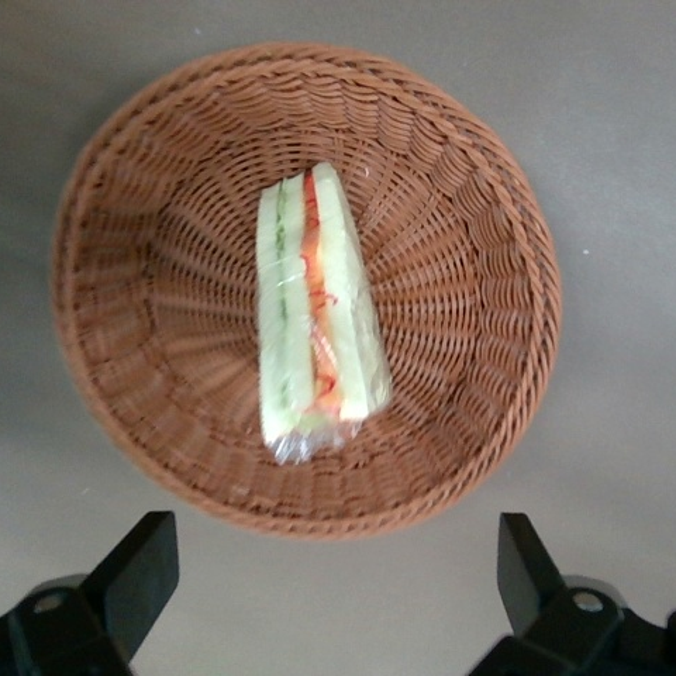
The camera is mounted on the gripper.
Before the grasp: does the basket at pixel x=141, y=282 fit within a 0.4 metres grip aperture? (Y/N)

Y

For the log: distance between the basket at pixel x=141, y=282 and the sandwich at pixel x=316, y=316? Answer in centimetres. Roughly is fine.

about 16 centimetres

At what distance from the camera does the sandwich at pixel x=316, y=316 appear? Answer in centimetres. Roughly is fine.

about 26 centimetres

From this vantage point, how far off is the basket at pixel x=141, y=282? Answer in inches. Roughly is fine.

about 14 inches

